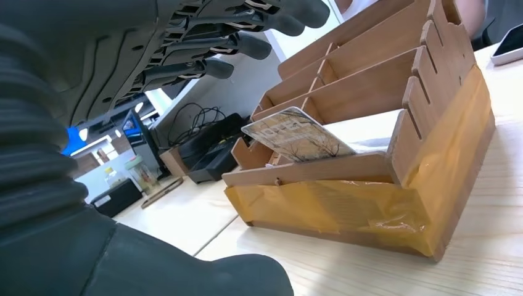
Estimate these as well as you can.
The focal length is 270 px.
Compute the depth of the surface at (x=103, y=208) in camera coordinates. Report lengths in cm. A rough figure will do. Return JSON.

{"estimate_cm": 114}

